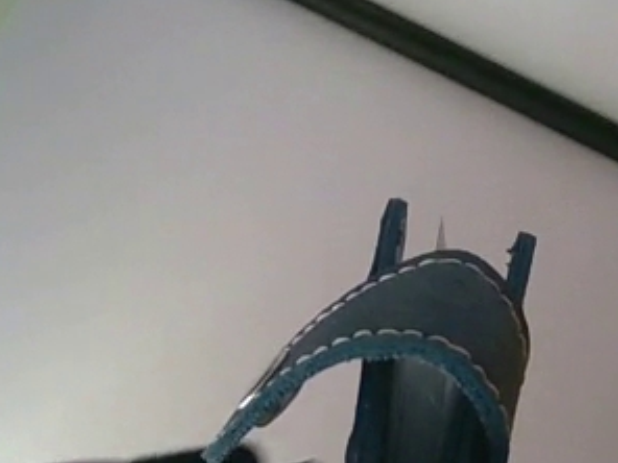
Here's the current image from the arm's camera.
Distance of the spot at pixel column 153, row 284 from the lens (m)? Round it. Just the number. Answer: 0.82
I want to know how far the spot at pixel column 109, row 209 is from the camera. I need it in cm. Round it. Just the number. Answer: 84
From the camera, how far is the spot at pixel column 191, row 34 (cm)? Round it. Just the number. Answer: 89
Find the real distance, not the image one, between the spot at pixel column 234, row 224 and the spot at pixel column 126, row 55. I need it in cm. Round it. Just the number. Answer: 21
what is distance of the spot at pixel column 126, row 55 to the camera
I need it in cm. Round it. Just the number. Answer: 88
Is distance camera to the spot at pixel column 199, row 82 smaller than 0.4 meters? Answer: no
